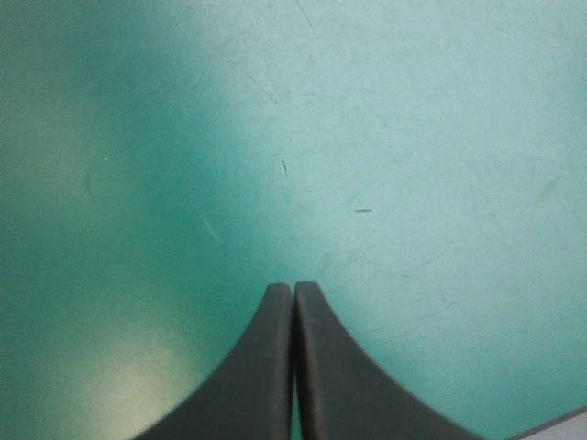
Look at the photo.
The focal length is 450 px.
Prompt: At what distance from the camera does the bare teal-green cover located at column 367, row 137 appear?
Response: 25.6 cm

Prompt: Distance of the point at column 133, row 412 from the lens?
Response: 22.7 cm

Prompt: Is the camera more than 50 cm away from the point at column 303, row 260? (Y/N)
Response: N

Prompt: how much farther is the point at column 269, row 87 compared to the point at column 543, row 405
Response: 4.9 cm

